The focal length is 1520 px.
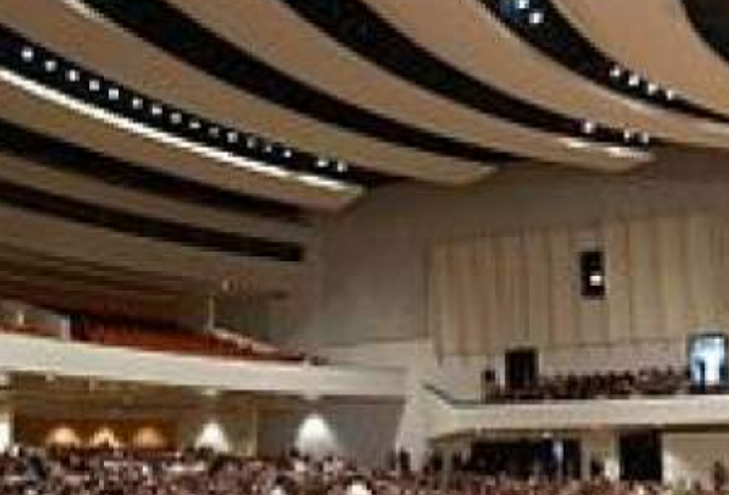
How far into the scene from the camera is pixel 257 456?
29.9m

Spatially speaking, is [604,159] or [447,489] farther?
[604,159]

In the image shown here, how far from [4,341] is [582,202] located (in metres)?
12.8

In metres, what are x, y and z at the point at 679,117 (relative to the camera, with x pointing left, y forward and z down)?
(-4.83, 23.39, -1.99)

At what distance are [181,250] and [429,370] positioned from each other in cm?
568

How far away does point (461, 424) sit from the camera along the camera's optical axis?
29626 mm

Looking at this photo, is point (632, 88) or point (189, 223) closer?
point (632, 88)

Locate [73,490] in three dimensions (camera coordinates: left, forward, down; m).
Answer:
(3.02, 15.81, 2.53)

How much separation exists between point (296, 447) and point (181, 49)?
44.5ft

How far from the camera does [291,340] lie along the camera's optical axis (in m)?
33.4

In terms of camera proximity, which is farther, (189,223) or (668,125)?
(189,223)

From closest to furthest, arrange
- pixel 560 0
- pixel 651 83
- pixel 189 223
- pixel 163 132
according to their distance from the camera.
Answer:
pixel 560 0, pixel 651 83, pixel 163 132, pixel 189 223

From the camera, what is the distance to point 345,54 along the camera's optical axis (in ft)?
65.6

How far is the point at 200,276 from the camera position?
101 ft

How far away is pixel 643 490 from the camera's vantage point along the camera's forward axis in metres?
21.2

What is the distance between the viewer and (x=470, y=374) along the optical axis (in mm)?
31028

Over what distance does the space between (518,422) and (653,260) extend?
402 centimetres

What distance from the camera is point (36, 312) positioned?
26100 millimetres

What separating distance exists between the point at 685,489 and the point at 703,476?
129 inches

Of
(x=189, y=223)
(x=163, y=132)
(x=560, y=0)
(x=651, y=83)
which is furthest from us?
(x=189, y=223)

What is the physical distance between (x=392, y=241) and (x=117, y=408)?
6700 millimetres

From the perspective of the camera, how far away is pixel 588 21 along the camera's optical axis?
17755 millimetres

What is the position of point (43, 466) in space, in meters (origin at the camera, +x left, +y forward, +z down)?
(4.20, 19.87, 2.87)
